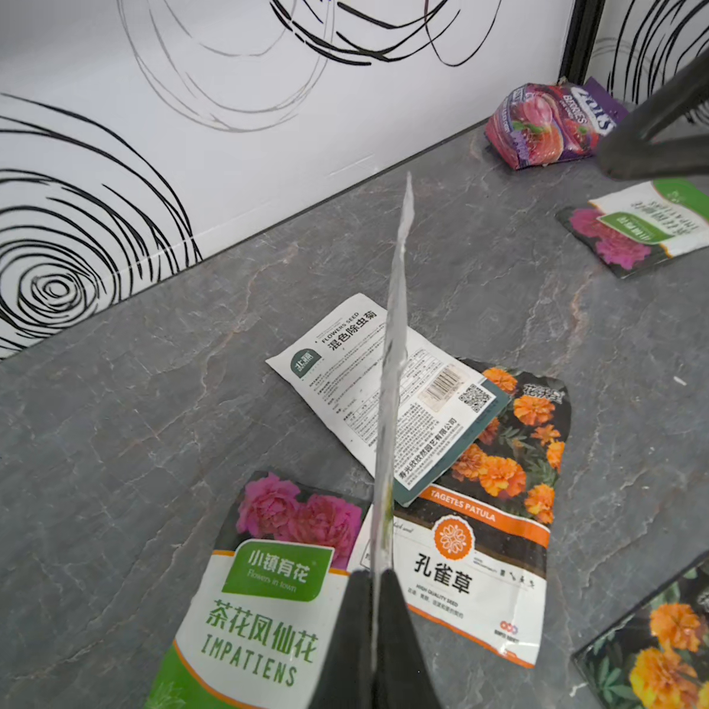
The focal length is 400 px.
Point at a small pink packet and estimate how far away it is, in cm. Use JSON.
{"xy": [549, 124], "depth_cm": 46.7}
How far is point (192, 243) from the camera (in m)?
0.46
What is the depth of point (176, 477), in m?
0.29
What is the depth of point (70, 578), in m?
0.26
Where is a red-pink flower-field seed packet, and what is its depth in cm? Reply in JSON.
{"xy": [656, 220], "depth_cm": 38.9}
